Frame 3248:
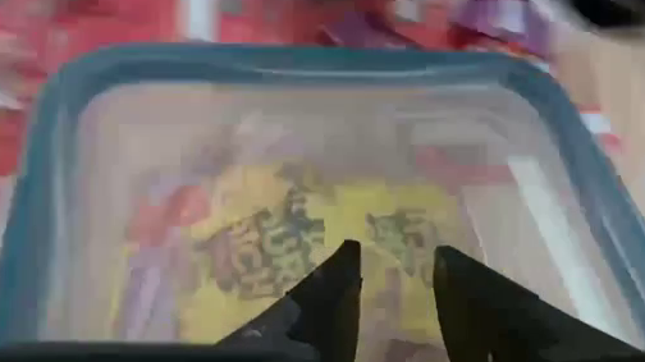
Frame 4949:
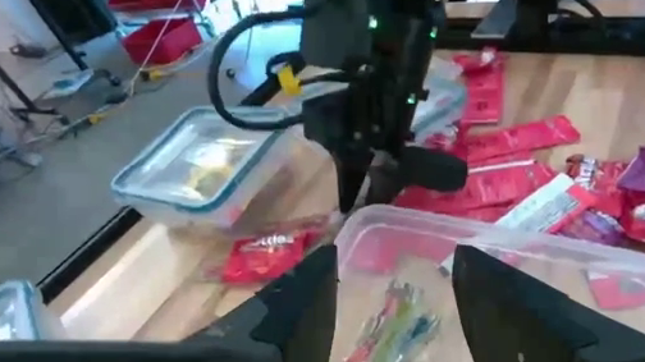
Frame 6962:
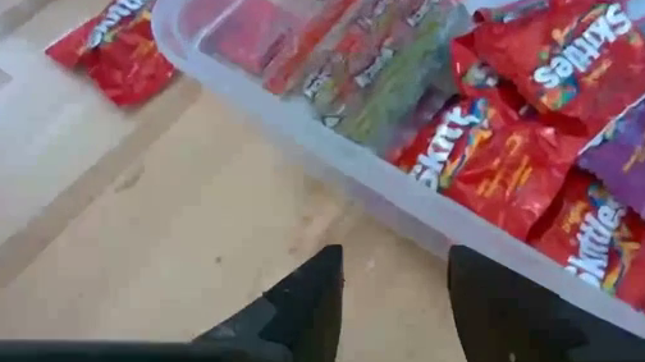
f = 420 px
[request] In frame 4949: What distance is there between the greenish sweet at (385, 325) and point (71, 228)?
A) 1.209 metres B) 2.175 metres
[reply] B)
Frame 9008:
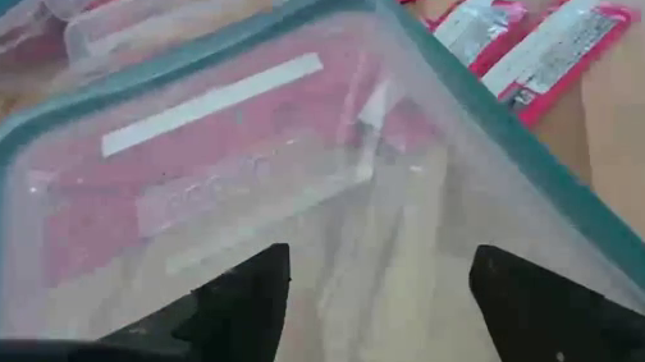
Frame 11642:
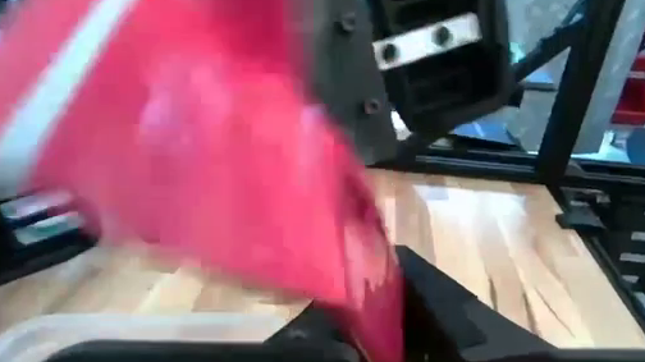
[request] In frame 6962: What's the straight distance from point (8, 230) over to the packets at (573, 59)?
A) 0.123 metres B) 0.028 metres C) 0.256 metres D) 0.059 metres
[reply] C)
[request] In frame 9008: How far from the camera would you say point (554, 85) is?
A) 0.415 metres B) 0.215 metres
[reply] B)
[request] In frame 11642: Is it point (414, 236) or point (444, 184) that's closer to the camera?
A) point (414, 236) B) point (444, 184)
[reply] A)
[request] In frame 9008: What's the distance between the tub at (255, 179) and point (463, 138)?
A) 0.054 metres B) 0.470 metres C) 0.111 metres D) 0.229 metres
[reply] C)
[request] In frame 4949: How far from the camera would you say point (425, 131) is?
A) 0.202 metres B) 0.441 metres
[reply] B)
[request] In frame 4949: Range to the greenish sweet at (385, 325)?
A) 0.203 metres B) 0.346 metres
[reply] B)
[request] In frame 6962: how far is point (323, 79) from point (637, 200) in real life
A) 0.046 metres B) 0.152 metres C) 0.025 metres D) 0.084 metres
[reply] B)
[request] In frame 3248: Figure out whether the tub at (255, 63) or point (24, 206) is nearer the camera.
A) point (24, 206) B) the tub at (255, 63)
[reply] A)
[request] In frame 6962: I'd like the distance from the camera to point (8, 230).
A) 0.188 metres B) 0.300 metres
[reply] A)
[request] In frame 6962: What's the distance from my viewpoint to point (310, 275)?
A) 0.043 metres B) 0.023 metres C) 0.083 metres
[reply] C)
